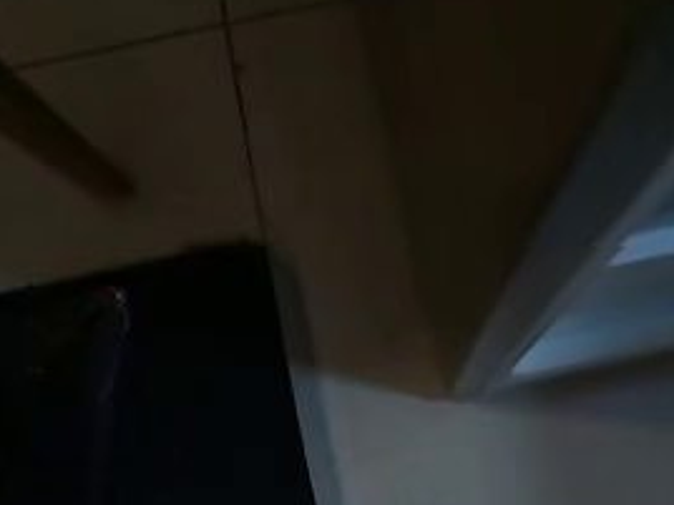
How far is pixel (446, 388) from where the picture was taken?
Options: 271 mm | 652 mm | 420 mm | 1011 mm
652 mm

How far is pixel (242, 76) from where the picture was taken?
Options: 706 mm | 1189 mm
706 mm

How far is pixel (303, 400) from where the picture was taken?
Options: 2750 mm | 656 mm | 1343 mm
656 mm

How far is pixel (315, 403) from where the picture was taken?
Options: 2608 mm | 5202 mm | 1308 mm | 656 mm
656 mm

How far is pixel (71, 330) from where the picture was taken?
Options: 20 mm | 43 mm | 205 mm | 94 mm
94 mm

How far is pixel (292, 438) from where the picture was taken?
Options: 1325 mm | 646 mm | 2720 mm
646 mm

